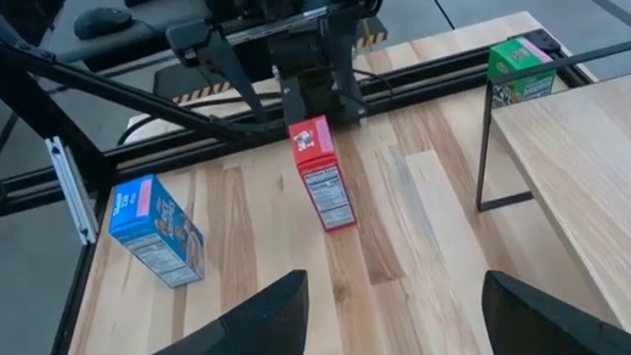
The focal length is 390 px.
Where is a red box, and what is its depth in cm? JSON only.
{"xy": [320, 172], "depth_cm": 41.6}
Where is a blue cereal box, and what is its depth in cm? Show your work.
Pixel: (153, 229)
Edge pixels: (117, 186), (194, 280)
Span in pixels = √((194 - 117)² + (280 - 186)²) = 122 px
True span ≈ 13.6 cm
Distance from the camera = focal length · true span / span in pixels = 390 · 13.6 / 122 = 43.5 cm
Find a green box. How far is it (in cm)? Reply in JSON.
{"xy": [515, 55], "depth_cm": 45.2}
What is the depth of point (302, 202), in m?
0.533
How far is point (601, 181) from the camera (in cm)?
29.6
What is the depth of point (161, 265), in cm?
44.5
